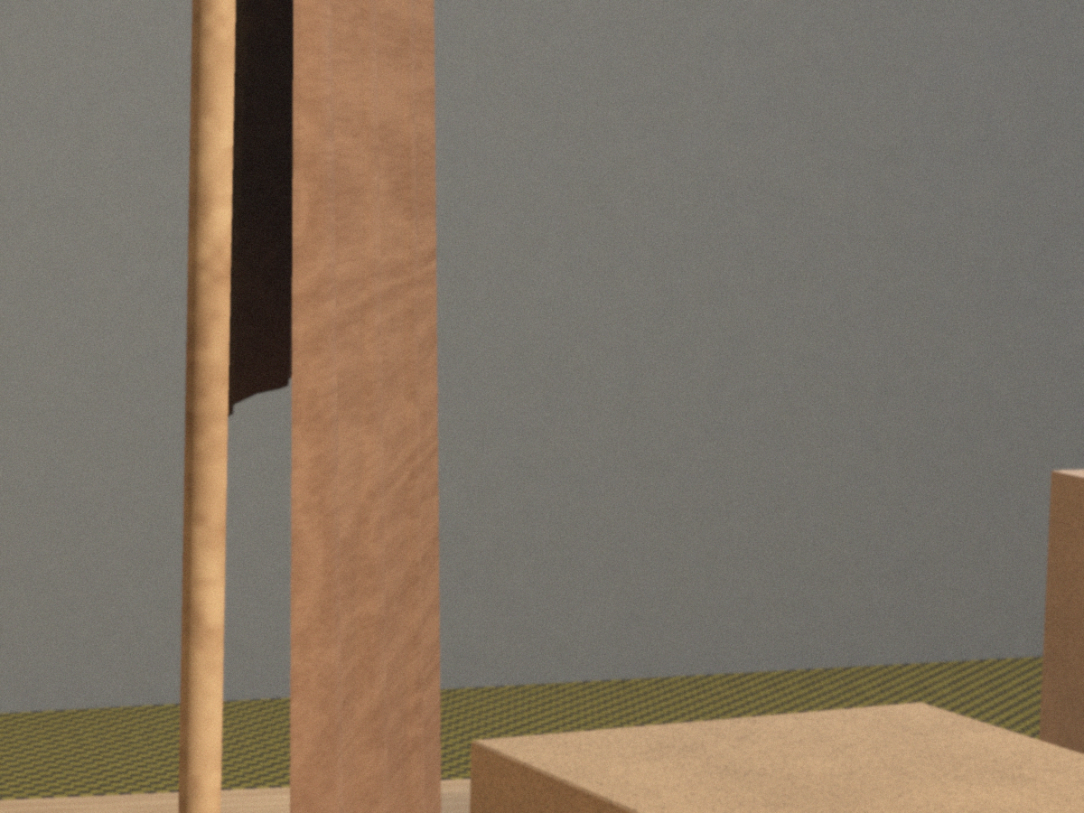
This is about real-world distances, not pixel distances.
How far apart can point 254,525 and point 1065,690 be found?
3.260 m

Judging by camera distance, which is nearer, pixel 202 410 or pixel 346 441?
pixel 202 410

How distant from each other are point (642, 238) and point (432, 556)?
12.701ft

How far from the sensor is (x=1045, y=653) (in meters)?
1.080

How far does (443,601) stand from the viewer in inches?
173.29

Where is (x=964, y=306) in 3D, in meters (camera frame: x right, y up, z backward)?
(0.680, 0.161, -4.714)

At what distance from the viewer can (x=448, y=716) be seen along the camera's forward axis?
421.2 centimetres

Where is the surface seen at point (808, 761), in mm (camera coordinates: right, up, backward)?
(87, -116, -958)

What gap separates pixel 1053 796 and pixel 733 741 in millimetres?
119

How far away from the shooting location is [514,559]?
4442mm

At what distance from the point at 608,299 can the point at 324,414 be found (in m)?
4.000

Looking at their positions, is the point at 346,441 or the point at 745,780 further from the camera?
the point at 745,780

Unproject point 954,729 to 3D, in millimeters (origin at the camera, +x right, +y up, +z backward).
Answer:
(143, -112, -1017)

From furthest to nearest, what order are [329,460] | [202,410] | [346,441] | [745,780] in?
[745,780] → [346,441] → [329,460] → [202,410]

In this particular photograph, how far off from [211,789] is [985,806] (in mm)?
518

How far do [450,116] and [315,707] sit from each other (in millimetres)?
3893

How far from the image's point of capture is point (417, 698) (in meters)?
0.583

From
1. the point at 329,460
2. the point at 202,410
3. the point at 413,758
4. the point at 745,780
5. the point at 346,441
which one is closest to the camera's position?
the point at 202,410

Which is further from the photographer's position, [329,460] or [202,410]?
[329,460]

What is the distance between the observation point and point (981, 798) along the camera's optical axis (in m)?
0.913

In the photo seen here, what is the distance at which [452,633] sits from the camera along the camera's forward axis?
4413 millimetres

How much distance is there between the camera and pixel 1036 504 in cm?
480.7

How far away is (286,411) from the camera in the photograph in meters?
4.272
